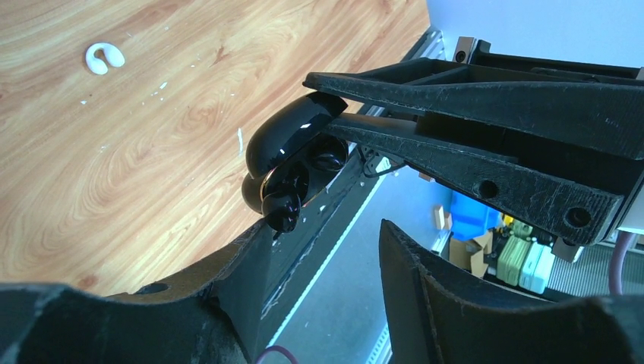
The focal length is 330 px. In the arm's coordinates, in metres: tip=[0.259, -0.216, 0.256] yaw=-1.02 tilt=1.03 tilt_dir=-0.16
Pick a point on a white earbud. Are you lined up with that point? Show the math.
White earbud: at (97, 66)
Where the gripper would land, going straight down: (131, 168)
Gap right in the picture ≈ -0.021 m
Gap up in the picture ≈ 0.089 m
Picture right, in the arm's axes = (cos(yaw), sin(yaw)) = (cos(-1.02), sin(-1.02)) = (0.523, -0.852)
Picture up, in the arm's axes = (-sin(yaw), cos(yaw)) = (0.852, 0.523)
Move = gap right · picture right + gap up · picture up = -0.021 · (0.523, -0.852) + 0.089 · (0.852, 0.523) = (0.065, 0.064) m
New position = tip + move = (0.259, -0.216) + (0.065, 0.064) = (0.324, -0.152) m
Length of the move = √(0.065² + 0.064²) = 0.091 m
Lined up (within 0.02 m)? 0.091 ≥ 0.02, so no
